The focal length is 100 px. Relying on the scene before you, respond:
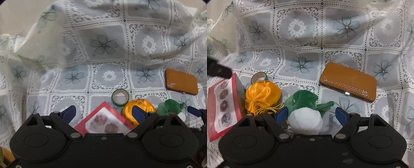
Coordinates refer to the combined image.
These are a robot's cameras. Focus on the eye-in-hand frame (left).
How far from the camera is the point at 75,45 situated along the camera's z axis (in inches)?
9.75

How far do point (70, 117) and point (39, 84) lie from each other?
0.931 feet

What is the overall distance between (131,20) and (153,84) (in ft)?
0.675

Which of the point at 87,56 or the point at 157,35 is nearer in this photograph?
the point at 157,35

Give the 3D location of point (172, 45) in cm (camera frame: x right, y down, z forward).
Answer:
(20.1, -11.8, 21.8)

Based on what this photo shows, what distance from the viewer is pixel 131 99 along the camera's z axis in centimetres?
26.7

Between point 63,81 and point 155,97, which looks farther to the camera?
point 63,81

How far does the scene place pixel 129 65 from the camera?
30.0 cm

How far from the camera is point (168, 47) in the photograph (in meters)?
0.222

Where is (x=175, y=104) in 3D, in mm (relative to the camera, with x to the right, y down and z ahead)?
(180, 47, 195)

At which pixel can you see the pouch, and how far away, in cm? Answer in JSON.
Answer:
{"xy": [127, 111], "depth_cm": 21.2}

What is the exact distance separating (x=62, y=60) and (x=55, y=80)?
80 mm

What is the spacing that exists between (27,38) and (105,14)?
20.9cm

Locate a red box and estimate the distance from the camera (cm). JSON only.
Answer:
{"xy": [103, 120], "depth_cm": 18.3}

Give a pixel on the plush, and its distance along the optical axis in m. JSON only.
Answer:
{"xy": [168, 108], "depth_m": 0.196}

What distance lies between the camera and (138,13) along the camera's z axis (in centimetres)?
16.9

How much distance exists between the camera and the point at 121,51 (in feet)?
0.806

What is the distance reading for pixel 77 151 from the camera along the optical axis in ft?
0.148

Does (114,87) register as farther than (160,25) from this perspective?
Yes

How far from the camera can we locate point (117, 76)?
1.053ft
